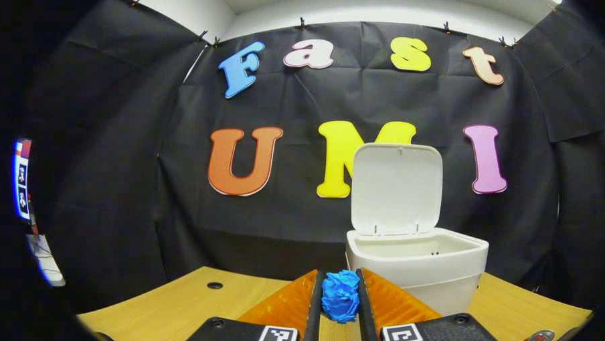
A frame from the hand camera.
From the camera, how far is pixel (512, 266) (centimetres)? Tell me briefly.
From the lens, pixel (512, 266) is about 42.3 centimetres away.
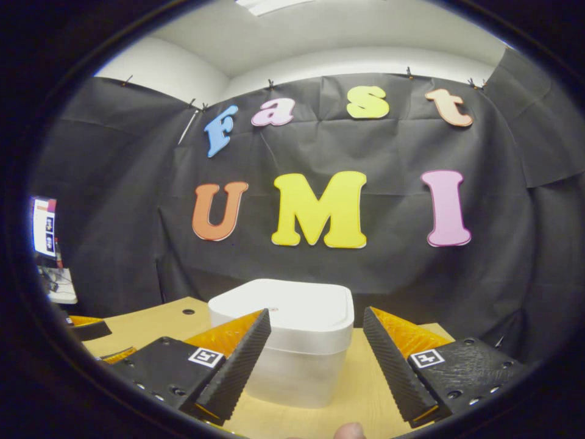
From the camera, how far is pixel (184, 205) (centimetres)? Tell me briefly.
From the lens, pixel (184, 205) is about 93.3 centimetres away.
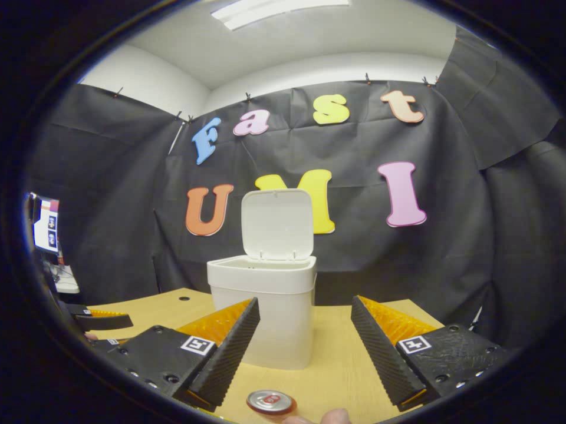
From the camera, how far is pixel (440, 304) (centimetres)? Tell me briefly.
From the lens, pixel (440, 304) is about 49.2 centimetres away.
